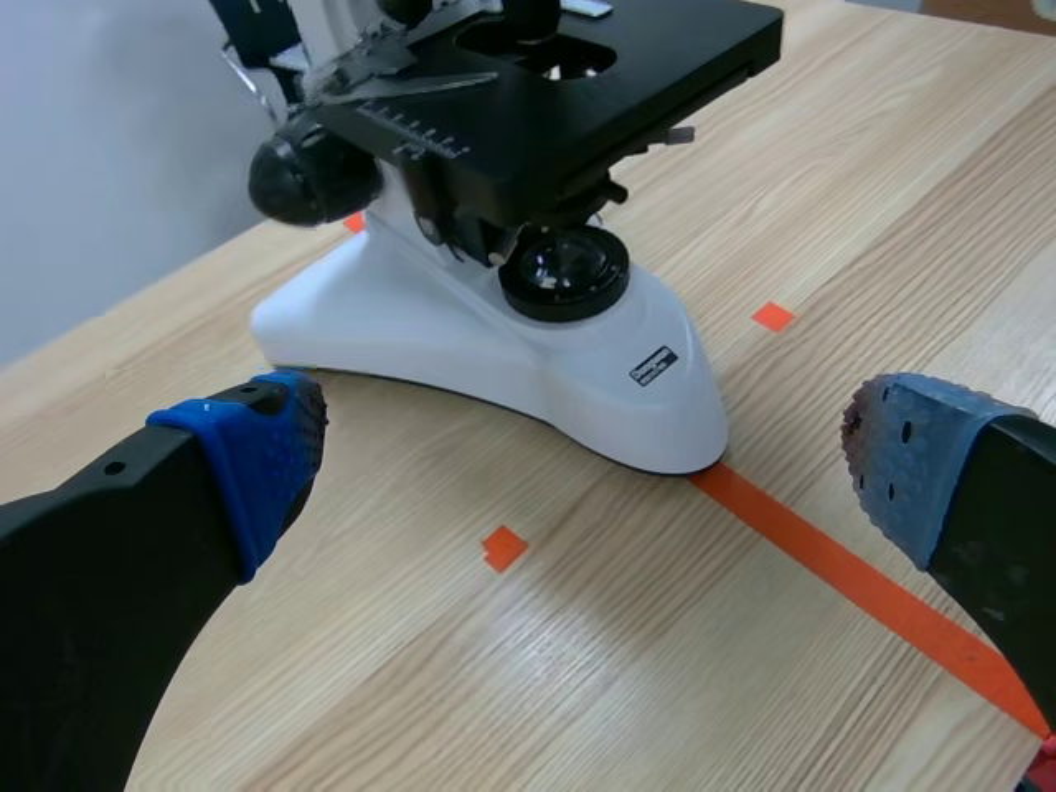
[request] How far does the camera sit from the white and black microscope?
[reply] roughly 20.8 cm
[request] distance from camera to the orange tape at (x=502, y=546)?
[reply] roughly 31.9 cm
